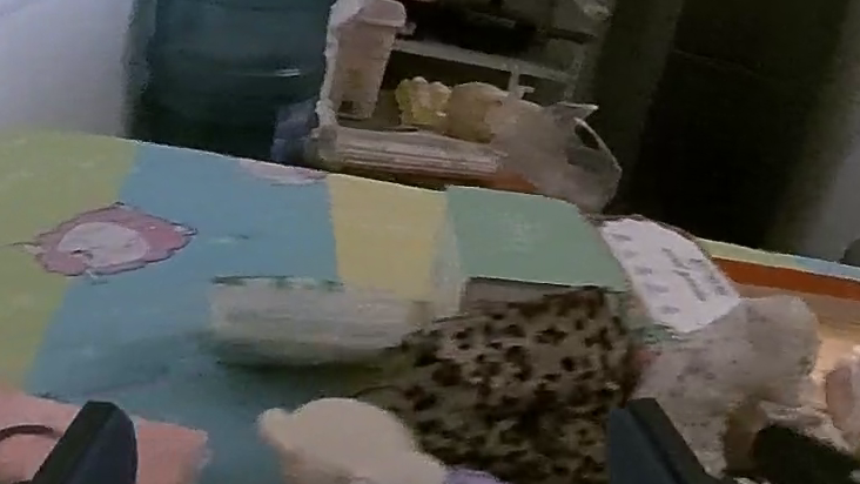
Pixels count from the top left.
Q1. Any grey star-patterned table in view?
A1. nope

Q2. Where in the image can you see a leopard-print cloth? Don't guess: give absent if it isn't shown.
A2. (x=512, y=392)

